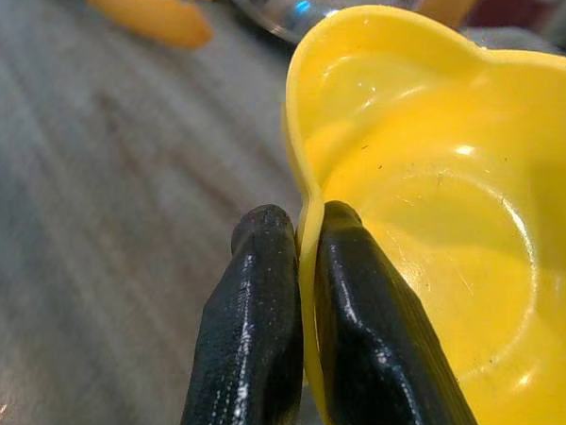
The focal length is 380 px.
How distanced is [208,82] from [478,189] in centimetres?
17.2

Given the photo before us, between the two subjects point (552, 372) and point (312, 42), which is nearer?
point (312, 42)

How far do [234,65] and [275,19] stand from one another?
6.1cm

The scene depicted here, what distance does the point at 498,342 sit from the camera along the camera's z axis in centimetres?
12.3

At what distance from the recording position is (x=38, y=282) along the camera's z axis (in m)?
0.14

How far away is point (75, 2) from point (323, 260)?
0.26m

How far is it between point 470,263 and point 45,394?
5.57 inches

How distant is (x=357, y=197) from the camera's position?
0.412 feet

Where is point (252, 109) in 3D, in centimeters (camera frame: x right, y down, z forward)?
(-1.9, -6.5, 23.6)

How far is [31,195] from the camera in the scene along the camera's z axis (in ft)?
0.51

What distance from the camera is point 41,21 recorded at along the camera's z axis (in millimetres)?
222

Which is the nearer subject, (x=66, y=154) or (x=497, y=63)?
(x=497, y=63)

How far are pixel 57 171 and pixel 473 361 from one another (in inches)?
6.94

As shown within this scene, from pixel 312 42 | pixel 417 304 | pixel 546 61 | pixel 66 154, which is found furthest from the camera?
pixel 66 154

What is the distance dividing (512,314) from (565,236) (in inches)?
1.30

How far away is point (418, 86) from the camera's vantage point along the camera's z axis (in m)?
0.12

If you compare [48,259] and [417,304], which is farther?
[48,259]

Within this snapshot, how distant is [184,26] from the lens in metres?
0.24

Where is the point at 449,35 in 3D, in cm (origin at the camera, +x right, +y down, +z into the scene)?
(4.8, -5.1, 10.9)

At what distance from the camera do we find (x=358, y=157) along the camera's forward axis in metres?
0.13

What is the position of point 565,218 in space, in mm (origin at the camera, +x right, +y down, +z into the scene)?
(97, 2, 130)

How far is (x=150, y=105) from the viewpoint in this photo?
0.686 ft

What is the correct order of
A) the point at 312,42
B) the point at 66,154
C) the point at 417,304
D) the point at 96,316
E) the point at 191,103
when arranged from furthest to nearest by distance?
the point at 191,103
the point at 66,154
the point at 96,316
the point at 312,42
the point at 417,304
